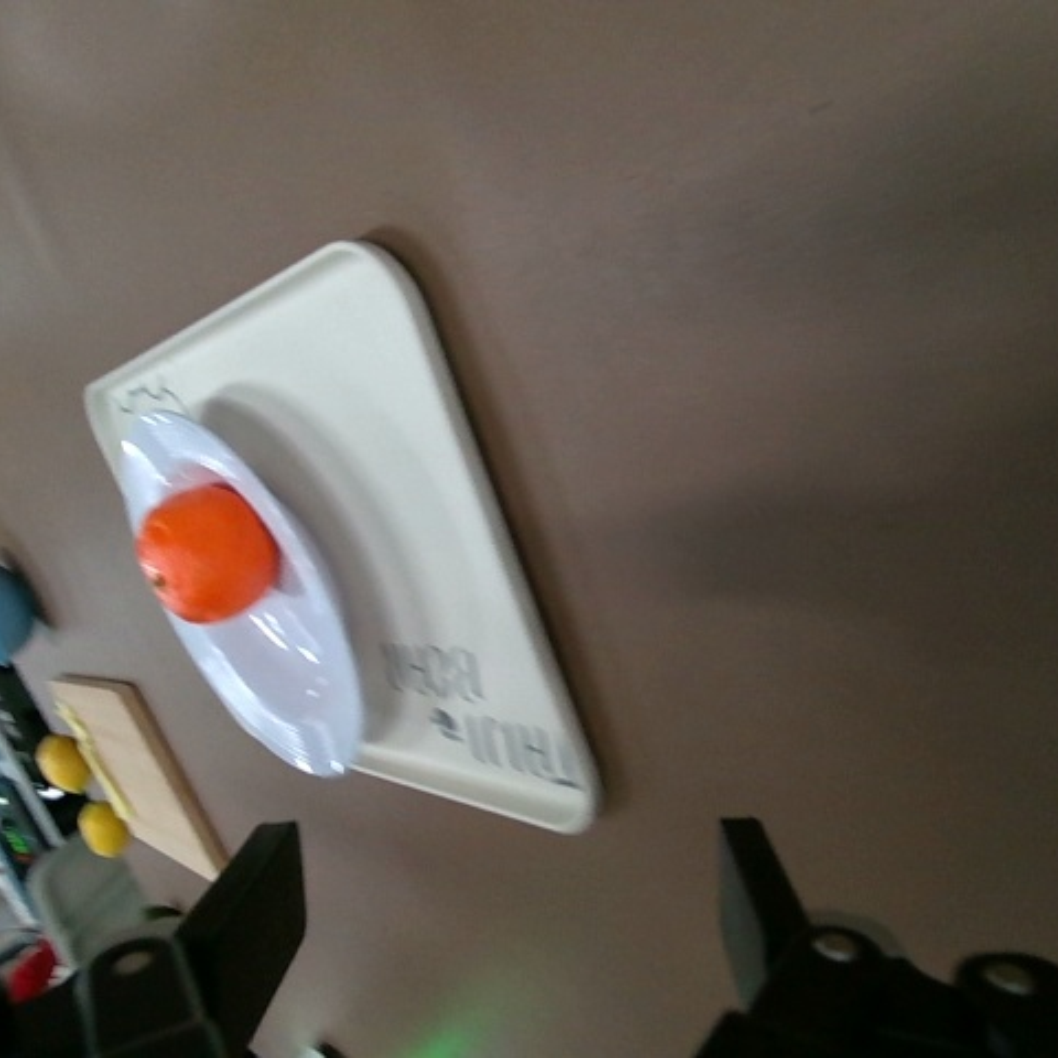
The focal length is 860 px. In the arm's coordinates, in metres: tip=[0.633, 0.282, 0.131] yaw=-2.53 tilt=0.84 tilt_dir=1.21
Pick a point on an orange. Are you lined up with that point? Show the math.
Orange: pixel (206, 552)
Going straight down, the gripper lands at: (827, 564)
Offset right in the image: about -0.308 m
Offset up in the image: about -0.101 m
Image right, in the arm's axes = (cos(yaw), sin(yaw)) = (cos(-2.53), sin(-2.53)) = (-0.819, -0.574)
Image up, in the arm's axes = (-sin(yaw), cos(yaw)) = (0.574, -0.819)
Move = offset right * image right + offset up * image up = -0.308 * (-0.819, -0.574) + (-0.101) * (0.574, -0.819) = (0.194, 0.260) m
Target = tip + move = (0.633, 0.282) + (0.194, 0.260) = (0.827, 0.542) m
Distance to move = sqrt(0.194^2 + 0.260^2) = 0.324 m
Lined up (within 0.02 m)? 0.324 >= 0.02, so no
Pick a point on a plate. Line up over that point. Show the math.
Plate: pixel (281, 666)
Going straight down, the gripper lands at: (827, 564)
Offset right in the image: about -0.329 m
Offset up in the image: about -0.213 m
Image right, in the arm's axes = (cos(yaw), sin(yaw)) = (cos(-2.53), sin(-2.53)) = (-0.819, -0.574)
Image up, in the arm's axes = (-sin(yaw), cos(yaw)) = (0.574, -0.819)
Move = offset right * image right + offset up * image up = -0.329 * (-0.819, -0.574) + (-0.213) * (0.574, -0.819) = (0.147, 0.363) m
Target = tip + move = (0.633, 0.282) + (0.147, 0.363) = (0.780, 0.645) m
Distance to move = sqrt(0.147^2 + 0.363^2) = 0.392 m
Lined up already (within 0.02 m)? 0.392 >= 0.02, so no
